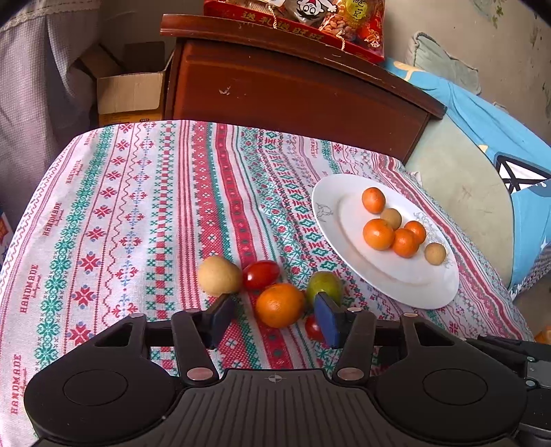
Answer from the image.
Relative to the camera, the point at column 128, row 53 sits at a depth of 46.5cm.
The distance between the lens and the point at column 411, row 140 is 43.0cm.
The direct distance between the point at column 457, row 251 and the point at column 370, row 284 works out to 22.0cm.
